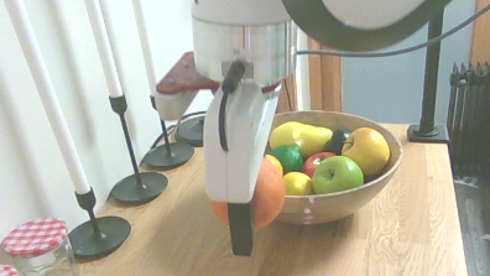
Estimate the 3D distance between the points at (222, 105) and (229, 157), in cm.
4.2
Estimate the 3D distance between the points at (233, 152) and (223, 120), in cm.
2.9
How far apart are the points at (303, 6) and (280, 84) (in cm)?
14.0
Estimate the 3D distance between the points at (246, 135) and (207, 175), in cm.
4.4
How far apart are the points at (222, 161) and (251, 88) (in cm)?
6.5
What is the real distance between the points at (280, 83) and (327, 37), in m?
0.13
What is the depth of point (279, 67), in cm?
39.0
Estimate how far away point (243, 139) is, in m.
0.35
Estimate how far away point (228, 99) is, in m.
0.34
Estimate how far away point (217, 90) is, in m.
0.38
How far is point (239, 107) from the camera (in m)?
0.35
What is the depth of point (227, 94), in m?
0.34
